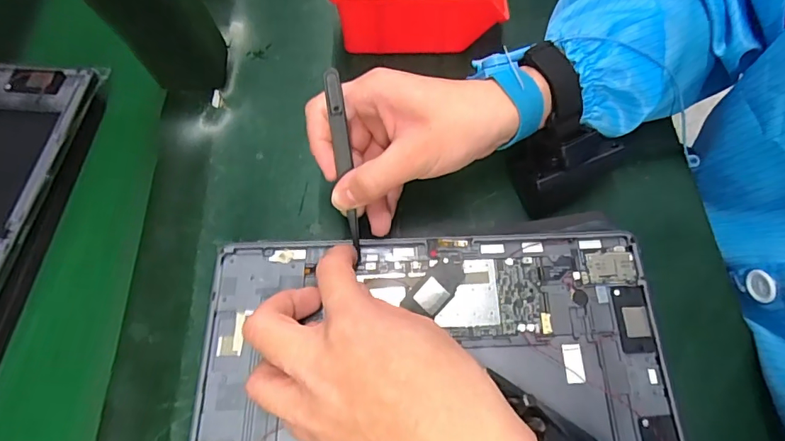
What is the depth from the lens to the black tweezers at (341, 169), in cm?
27.6
